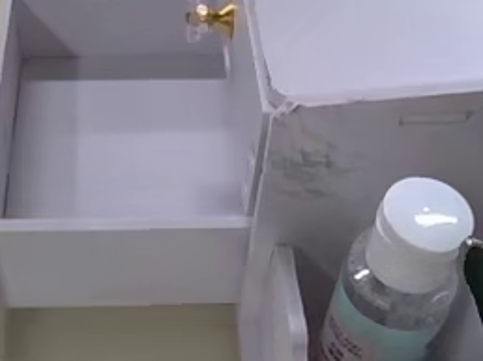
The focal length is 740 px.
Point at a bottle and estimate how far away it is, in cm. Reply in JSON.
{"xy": [397, 285], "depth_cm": 18.3}
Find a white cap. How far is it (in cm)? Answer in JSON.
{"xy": [422, 229], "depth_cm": 17.2}
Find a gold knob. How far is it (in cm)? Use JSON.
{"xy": [206, 17], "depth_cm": 27.1}
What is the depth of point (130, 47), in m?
0.356
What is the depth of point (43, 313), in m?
0.279
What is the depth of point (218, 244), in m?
0.252
